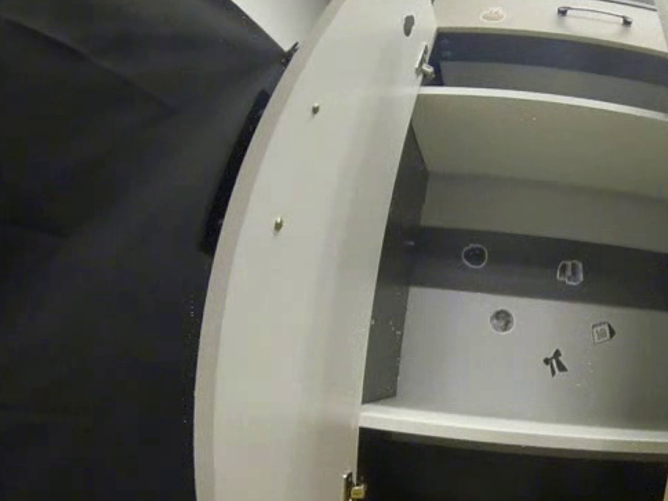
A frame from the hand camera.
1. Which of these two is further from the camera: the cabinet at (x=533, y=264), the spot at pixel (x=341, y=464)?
cabinet at (x=533, y=264)
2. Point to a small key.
not in this picture
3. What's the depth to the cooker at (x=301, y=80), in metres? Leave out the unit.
not in this picture
